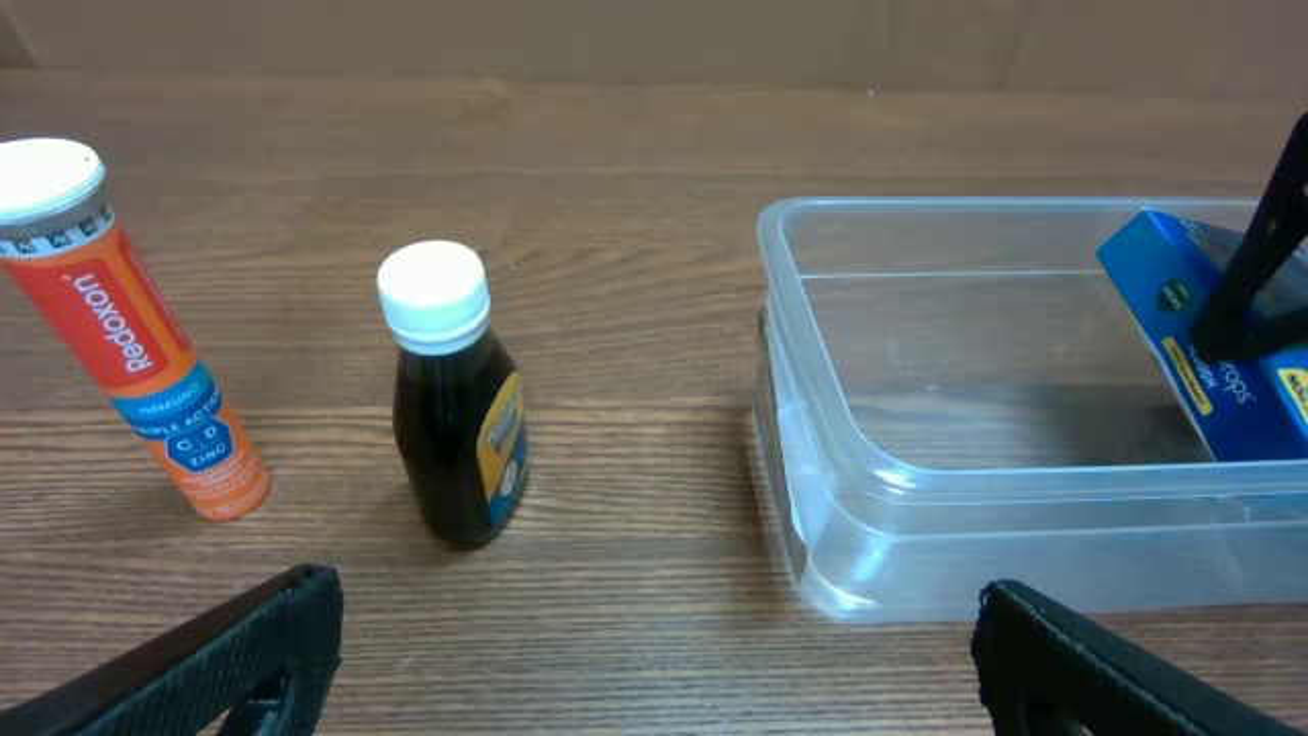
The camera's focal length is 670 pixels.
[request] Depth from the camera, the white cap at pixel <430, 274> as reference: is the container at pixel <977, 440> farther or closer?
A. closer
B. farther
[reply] B
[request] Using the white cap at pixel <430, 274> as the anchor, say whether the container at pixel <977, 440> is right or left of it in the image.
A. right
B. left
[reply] A
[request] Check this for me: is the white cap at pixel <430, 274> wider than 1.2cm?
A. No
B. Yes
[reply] B
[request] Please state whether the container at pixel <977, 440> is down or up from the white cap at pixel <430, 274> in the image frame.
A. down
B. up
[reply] A
